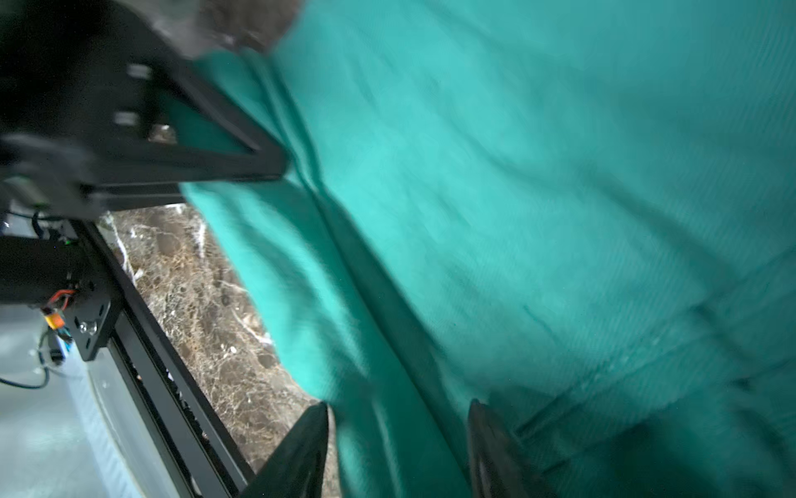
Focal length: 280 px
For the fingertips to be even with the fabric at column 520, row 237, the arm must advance 36 mm.
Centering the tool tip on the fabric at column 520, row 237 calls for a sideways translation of 48 mm right.
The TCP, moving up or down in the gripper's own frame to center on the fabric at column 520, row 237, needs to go 46 mm up.
